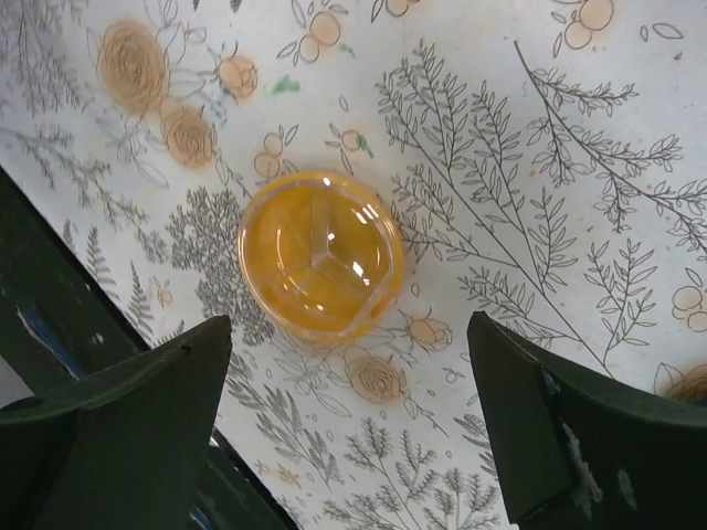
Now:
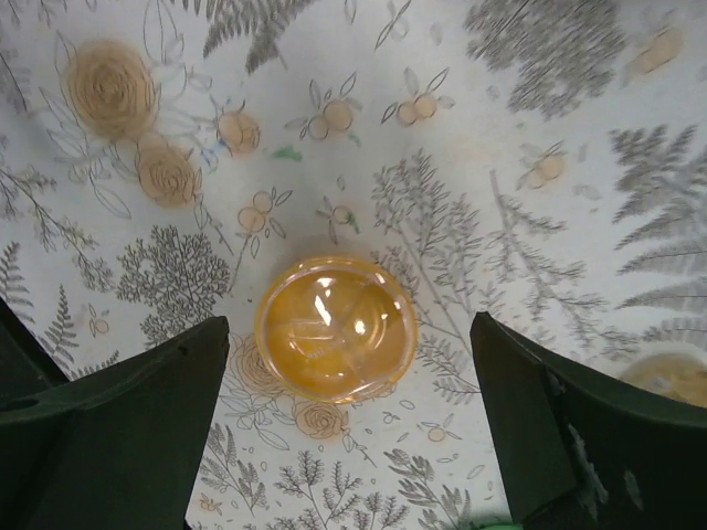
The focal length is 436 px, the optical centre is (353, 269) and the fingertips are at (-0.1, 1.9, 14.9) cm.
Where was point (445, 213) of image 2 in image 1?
[467, 111]
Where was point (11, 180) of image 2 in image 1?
[81, 171]
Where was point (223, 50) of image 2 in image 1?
out of view
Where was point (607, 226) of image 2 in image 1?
[701, 77]
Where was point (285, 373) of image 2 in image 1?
[309, 326]
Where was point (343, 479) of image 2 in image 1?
[414, 451]
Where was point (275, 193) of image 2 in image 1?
[283, 132]
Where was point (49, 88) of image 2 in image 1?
[90, 81]
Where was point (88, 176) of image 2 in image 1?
[131, 153]
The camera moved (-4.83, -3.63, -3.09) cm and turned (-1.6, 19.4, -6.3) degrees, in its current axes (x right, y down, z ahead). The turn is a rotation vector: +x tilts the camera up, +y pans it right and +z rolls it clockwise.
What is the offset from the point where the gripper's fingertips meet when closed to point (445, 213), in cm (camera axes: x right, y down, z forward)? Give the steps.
Same point in image 1: (467, 111)
Lens distortion: small
With the camera's turn undone = (467, 111) rotated by (1.6, -19.4, 6.3) degrees = (334, 108)
Disparity in x = 334 − 445 = -111 px
Pixels from centre = 334 − 353 = -19 px
Depth = (focal length × move right − pixels from centre × move ahead) ÷ disparity = (436 × (-4.83) − (-19) × (-3.09)) ÷ (-111) = (-2105.88 − 58.71) ÷ (-111) = -2164.59 ÷ (-111) = 19.5 cm
Right of the camera = (x − centre x) × depth ÷ focal length = (445 − 353) × 19.5 ÷ 436 = 4.1 cm
Down from the camera = (y − centre y) × depth ÷ focal length = (213 − 269) × 19.5 ÷ 436 = -2.5 cm
Offset = (right, down, depth) − fingertips = (4.1, -2.5, 19.5) − (-0.1, 1.9, 14.9) = (4.2, -4.4, 4.6) cm
If I closed now, would that point be between the fingertips? no
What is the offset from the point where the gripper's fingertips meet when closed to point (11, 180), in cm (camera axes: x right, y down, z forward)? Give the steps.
Same point in image 1: (81, 171)
Lens distortion: small
With the camera's turn undone = (81, 171) rotated by (1.6, -19.4, 6.3) degrees = (-176, 71)
Disparity in x = -176 − 11 = -187 px
Pixels from centre = -176 − 353 = -529 px
Depth = (focal length × move right − pixels from centre × move ahead) ÷ disparity = (436 × (-4.83) − (-529) × (-3.09)) ÷ (-187) = (-2105.88 − 1634.61) ÷ (-187) = -3740.49 ÷ (-187) = 20.0 cm
Right of the camera ≈ -16.0 cm
Down from the camera ≈ -4.2 cm
Offset = (right, down, depth) − fingertips = (-16.0, -4.2, 20.0) − (-0.1, 1.9, 14.9) = (-15.9, -6.1, 5.1) cm
If I closed now, would that point be between the fingertips? no
